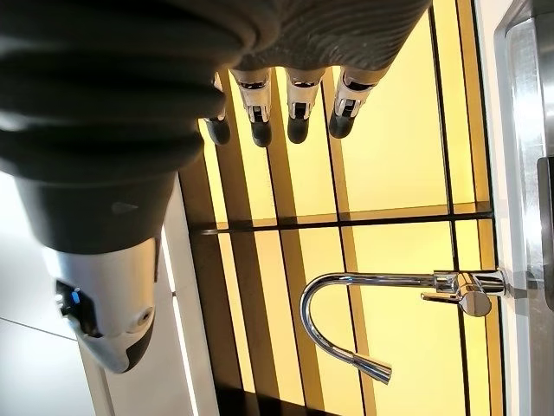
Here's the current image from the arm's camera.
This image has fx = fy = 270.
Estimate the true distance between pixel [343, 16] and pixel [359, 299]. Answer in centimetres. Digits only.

92.0

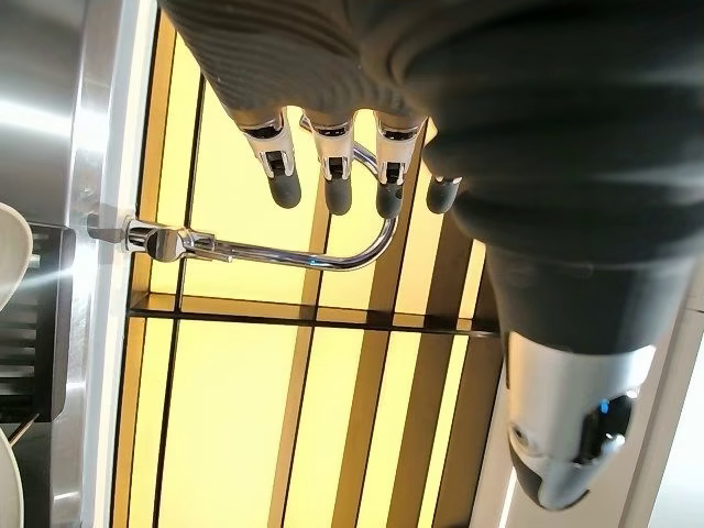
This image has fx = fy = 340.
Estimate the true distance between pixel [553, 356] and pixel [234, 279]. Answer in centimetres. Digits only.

73.4

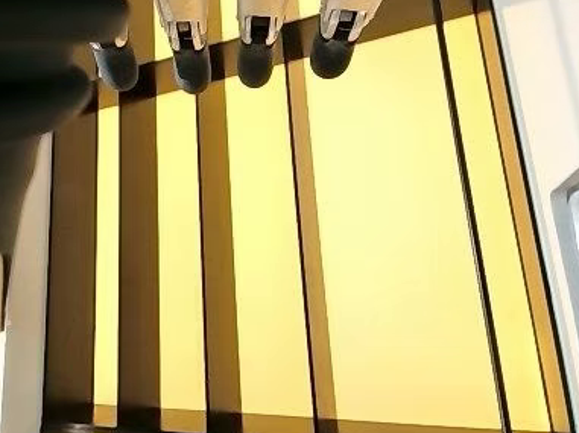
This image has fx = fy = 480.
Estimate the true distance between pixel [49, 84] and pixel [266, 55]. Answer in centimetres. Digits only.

12.0

